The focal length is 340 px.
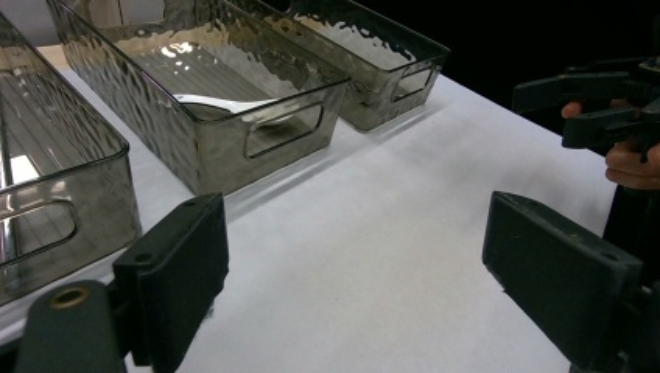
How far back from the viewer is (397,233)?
28.4 centimetres

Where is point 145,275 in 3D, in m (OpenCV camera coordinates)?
(-0.034, 0.016, 0.062)

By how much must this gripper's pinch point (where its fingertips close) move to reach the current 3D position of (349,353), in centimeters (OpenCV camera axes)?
(0.2, 9.4, 9.0)

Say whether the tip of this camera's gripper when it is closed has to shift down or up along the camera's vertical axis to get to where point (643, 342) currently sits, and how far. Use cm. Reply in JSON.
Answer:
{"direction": "down", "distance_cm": 1.9}

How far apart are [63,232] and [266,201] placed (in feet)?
0.446

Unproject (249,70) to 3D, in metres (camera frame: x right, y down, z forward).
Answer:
(-0.094, -0.137, 0.397)

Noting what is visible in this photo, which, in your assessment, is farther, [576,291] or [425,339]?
[425,339]

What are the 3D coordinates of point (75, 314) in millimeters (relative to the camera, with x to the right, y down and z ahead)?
(-42, 21, 56)

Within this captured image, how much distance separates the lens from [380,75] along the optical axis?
0.338 metres

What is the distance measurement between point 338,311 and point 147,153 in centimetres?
20.5

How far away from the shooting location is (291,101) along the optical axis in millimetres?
256

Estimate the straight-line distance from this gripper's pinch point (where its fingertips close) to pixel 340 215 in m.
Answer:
0.172

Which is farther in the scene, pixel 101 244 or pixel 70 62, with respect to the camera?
pixel 70 62

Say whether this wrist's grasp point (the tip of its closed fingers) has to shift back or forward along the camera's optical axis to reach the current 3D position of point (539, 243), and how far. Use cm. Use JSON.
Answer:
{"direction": "back", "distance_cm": 4.1}

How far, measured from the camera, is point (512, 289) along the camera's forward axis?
3.24 inches

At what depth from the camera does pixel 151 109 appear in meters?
0.253

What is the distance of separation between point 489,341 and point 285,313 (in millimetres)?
141

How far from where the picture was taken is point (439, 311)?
23.9 cm

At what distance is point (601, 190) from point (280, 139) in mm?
398

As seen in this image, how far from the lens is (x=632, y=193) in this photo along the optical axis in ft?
0.973

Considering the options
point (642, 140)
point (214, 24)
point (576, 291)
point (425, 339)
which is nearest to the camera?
point (576, 291)

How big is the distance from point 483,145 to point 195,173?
0.348m

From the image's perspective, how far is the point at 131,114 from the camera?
285 mm

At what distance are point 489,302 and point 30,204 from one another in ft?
0.946

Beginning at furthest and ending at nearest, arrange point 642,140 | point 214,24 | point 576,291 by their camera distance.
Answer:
point 214,24 → point 642,140 → point 576,291

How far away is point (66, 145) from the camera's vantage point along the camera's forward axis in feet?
0.874

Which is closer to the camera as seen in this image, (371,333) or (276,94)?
(371,333)
